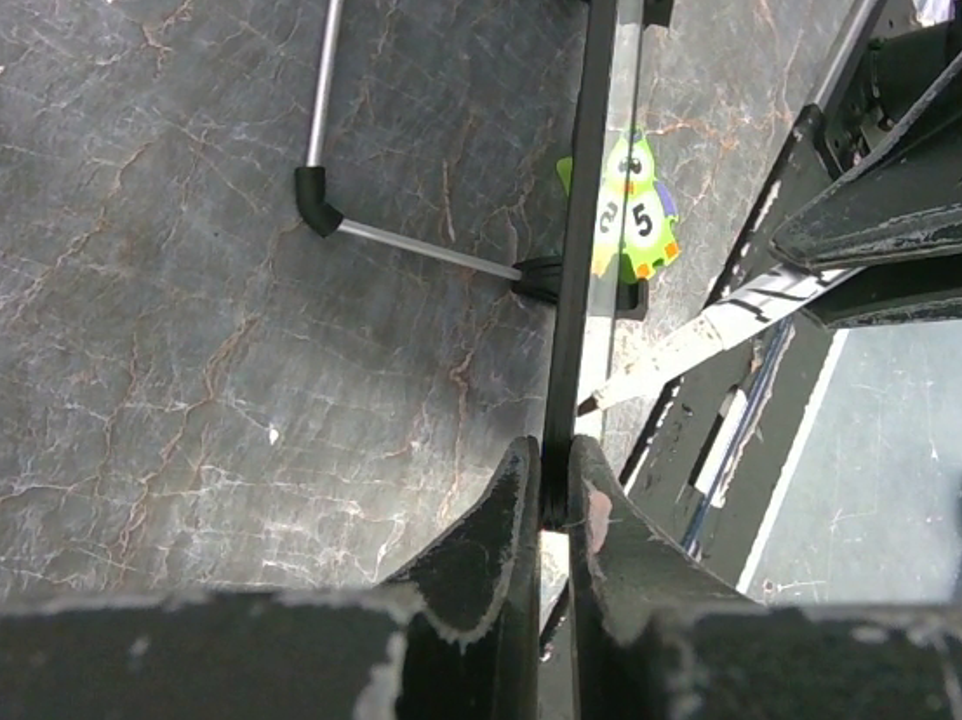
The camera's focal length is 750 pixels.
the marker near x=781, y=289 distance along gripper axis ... 0.030m
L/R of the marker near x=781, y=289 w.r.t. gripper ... right
